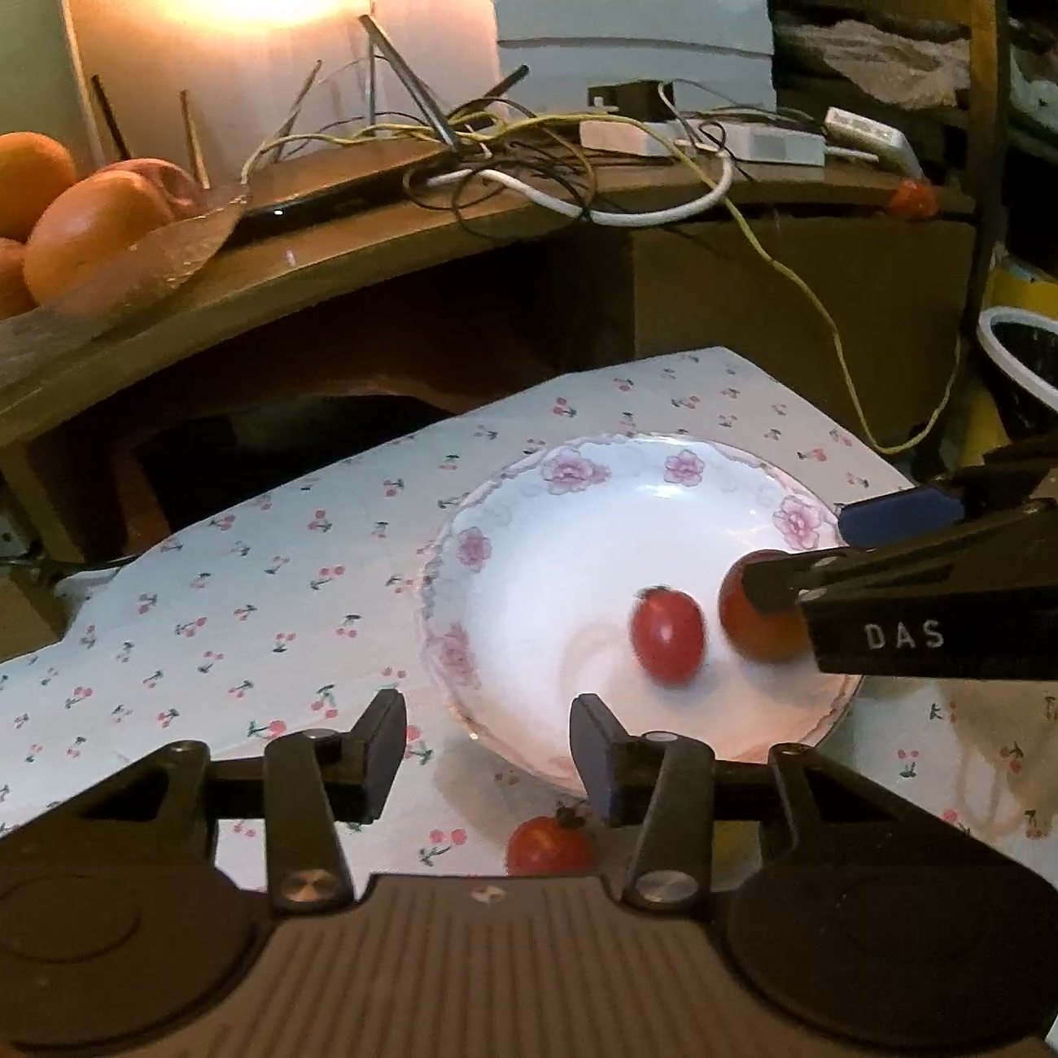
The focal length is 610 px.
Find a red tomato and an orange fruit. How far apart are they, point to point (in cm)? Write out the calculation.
Red tomato: at (669, 637), depth ≈ 21.4 cm
Orange fruit: at (108, 211), depth ≈ 20.7 cm
Difference in the image plane ≈ 31.2 cm
Depth difference = 21.4 - 20.7 = 0.7 cm
Distance = √(difference in the image plane² + depth difference²) = √(31.2² + 0.7²) = 31.2 cm
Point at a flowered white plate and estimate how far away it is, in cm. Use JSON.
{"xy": [538, 567], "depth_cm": 27.0}
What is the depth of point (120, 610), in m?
0.304
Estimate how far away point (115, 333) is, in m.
0.251
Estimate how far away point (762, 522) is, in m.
0.256
